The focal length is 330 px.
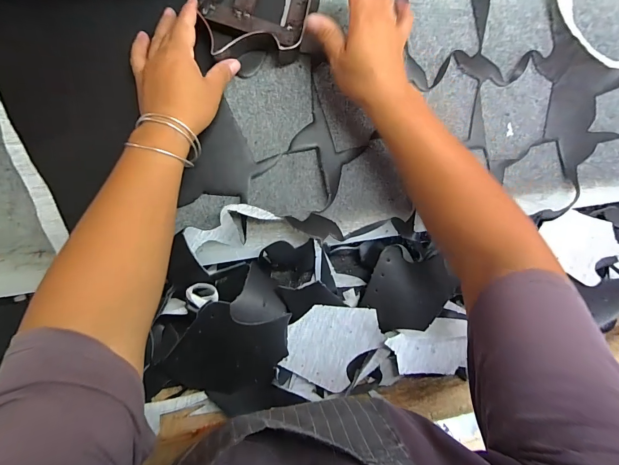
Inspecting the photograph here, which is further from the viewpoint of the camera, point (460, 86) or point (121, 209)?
point (460, 86)

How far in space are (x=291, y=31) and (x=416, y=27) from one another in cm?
16.8

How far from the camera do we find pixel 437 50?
42.8cm

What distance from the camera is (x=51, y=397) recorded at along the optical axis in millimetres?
207

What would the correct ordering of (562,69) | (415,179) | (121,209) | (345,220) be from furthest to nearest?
(562,69)
(345,220)
(415,179)
(121,209)

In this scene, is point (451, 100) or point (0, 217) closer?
point (0, 217)

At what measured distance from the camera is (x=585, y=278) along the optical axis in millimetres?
450

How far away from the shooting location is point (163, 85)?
0.323 metres

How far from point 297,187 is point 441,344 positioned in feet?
0.898

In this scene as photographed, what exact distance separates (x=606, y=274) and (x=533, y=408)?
388 millimetres

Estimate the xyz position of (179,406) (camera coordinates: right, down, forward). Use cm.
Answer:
(-14.6, 19.7, 37.2)

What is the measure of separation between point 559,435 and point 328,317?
9.65 inches

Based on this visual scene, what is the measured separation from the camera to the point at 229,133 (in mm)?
386

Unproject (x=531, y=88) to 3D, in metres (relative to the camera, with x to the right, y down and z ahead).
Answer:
(0.300, -0.195, 0.447)

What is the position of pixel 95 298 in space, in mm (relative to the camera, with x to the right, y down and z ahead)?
(-164, 51, 253)

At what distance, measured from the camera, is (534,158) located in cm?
44.8

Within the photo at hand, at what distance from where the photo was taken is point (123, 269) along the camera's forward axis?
0.268m

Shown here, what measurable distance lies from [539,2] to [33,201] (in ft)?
2.216

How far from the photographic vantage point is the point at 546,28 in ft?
1.477

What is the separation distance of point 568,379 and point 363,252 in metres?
0.244

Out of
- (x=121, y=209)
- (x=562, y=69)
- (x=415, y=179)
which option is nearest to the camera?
(x=121, y=209)

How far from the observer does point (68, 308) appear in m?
0.244

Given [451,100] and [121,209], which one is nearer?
[121,209]
